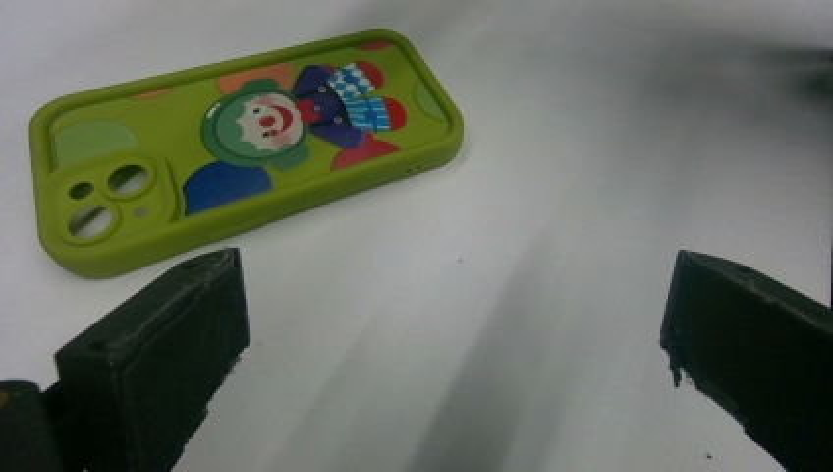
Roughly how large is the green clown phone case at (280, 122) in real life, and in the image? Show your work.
Real size ≈ 15.0 cm
Endpoints: (36, 204), (430, 72)
Size in pixels = √((430 - 36)² + (204 - 72)²) = 416 px
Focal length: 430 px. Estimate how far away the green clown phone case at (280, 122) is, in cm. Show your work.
Depth = focal length × real size / size in pixels = 430 × 15.0 / 416 = 15.5 cm
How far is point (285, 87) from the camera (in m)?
0.174
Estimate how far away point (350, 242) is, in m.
0.155
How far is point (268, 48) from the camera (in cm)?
20.1
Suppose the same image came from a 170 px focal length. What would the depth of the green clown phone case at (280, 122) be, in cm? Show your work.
Depth = focal length × real size / size in pixels = 170 × 15.0 / 416 = 6.1 cm
